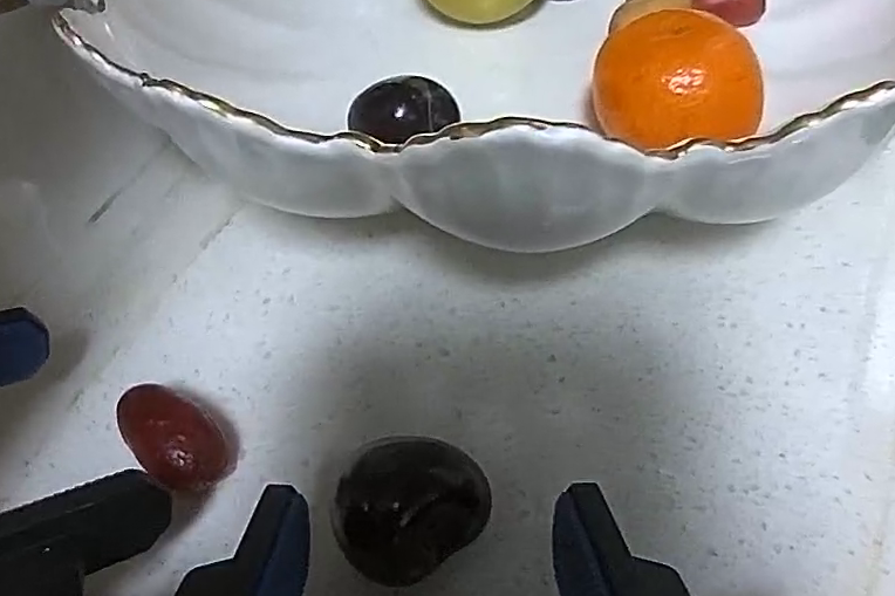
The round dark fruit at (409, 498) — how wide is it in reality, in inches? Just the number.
1.1
